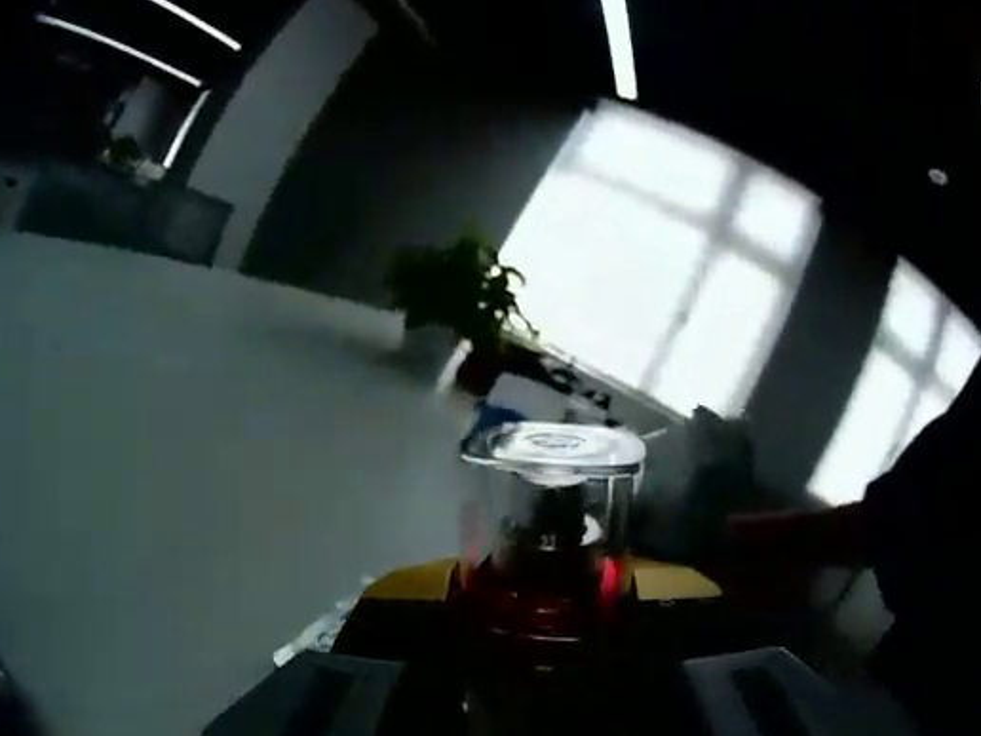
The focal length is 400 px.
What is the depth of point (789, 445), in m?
2.031
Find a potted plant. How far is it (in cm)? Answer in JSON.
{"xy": [455, 288], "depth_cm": 91.7}
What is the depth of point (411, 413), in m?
0.653
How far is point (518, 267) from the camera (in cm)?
234.6
